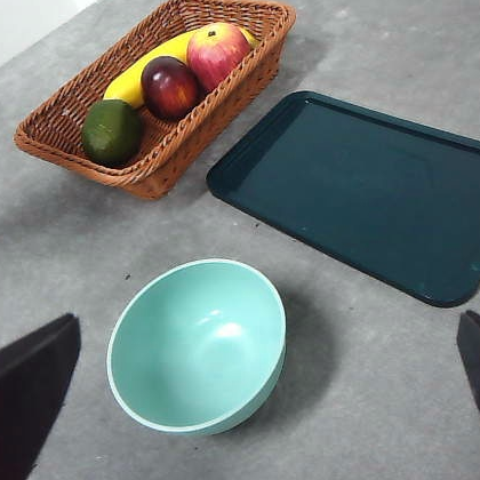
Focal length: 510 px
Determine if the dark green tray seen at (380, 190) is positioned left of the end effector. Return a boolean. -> False
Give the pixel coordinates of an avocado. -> (112, 130)
